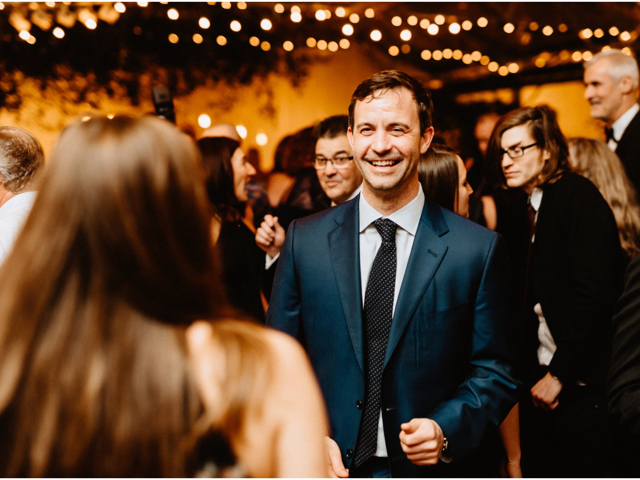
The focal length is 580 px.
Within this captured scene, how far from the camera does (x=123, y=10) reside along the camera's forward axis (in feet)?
16.2

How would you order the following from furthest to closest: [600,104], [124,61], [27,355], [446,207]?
[124,61] → [600,104] → [446,207] → [27,355]

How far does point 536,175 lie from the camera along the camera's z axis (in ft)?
8.36

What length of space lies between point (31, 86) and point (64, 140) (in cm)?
463

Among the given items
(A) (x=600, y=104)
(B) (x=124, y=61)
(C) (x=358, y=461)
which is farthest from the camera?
(B) (x=124, y=61)

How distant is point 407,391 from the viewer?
1.56 metres

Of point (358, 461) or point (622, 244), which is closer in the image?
point (358, 461)

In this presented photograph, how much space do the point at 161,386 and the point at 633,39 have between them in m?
5.95

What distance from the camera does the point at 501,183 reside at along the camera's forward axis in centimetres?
272

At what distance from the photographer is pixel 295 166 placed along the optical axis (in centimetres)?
401

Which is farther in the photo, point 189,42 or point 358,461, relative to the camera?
point 189,42

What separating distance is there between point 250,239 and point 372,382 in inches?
53.0

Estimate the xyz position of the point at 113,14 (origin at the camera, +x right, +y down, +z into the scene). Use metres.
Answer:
(-1.76, -1.93, 4.92)

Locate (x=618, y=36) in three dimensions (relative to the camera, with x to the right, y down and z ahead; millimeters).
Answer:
(2808, -1914, 5514)

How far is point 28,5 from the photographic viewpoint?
4.66 m

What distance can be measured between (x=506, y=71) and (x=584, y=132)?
1089 millimetres

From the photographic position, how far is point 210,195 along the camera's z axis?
2740 millimetres

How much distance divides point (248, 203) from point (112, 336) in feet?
9.53

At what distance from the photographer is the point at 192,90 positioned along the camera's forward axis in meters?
5.46

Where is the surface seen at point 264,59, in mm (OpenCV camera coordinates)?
(-548, -1778, 5682)

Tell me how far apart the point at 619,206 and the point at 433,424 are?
5.96 feet

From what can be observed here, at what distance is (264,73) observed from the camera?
573 centimetres
